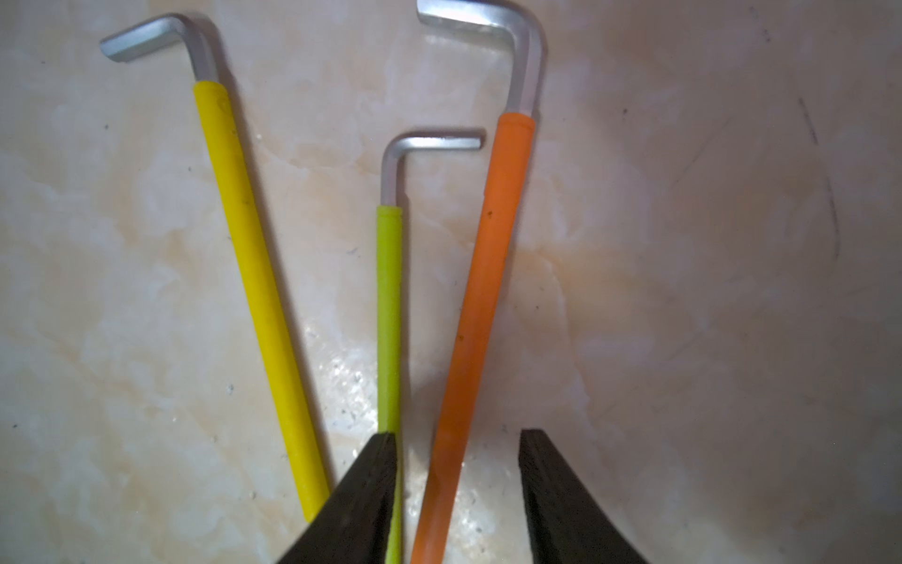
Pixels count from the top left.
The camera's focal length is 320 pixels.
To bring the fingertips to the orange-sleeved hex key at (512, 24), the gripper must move 0.018m to the right, 0.110m up and 0.060m forward.
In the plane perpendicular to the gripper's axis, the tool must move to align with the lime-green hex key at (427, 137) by 0.008m to the left and 0.080m up.
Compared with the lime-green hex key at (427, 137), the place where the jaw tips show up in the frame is lower.
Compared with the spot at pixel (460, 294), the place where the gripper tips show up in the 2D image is lower.
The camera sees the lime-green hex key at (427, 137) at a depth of 0.101m.
